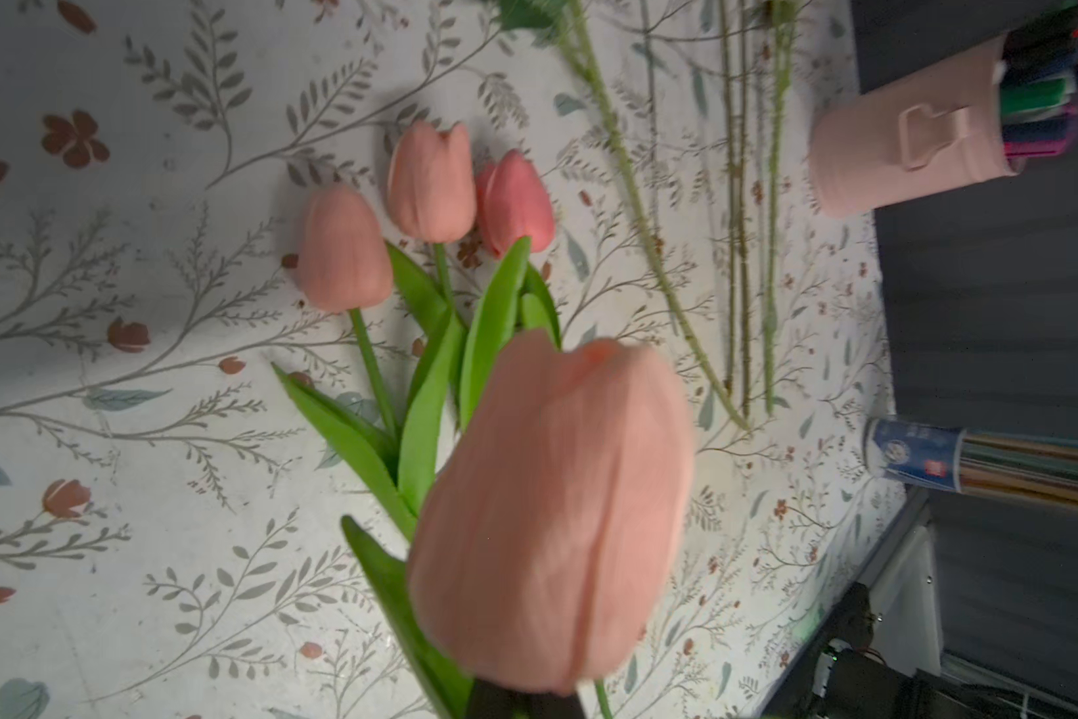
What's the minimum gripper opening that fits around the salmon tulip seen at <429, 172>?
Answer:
3.3 cm
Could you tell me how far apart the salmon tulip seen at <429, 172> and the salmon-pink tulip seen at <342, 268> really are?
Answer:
4.9 cm
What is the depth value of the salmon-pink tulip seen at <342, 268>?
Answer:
15.3 cm
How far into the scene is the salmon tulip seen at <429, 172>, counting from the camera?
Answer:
16.9 cm
